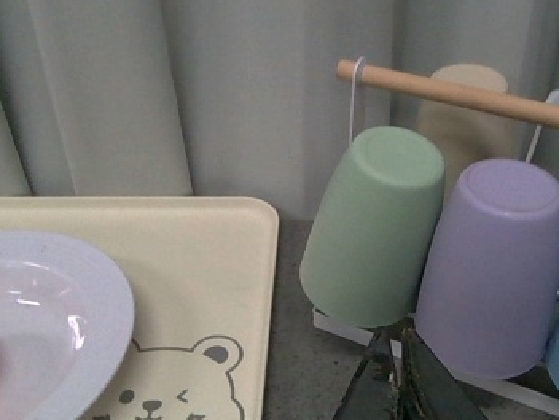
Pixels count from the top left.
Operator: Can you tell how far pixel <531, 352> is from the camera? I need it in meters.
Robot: About 0.336 meters.
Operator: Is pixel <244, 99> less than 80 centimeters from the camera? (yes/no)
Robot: Yes
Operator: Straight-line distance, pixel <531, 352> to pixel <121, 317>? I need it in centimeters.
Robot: Somewhere around 25.7 centimeters.
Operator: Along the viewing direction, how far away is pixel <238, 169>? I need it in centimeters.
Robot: Estimated at 56.5 centimeters.
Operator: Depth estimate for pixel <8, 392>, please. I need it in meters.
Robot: It's 0.418 meters away.
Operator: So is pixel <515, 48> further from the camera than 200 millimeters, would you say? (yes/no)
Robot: Yes
